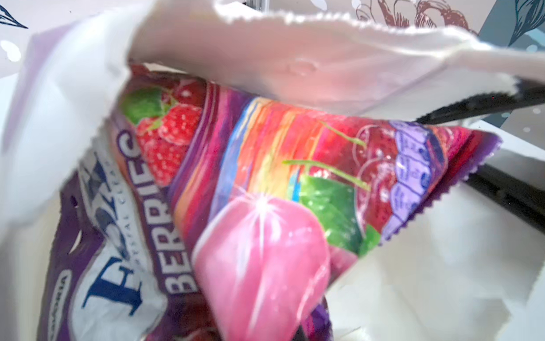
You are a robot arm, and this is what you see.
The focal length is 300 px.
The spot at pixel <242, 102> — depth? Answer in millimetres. That's 91 millimetres.
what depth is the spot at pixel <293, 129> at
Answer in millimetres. The spot at pixel <293, 129> sits about 90 millimetres away.
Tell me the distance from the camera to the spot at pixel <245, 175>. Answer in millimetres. Close to 86 millimetres.
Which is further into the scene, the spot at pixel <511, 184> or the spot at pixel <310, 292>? The spot at pixel <511, 184>, by depth.
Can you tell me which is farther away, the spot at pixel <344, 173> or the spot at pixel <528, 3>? The spot at pixel <528, 3> lies farther out.
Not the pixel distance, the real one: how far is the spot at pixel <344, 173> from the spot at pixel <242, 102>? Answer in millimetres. I'd say 36 millimetres.
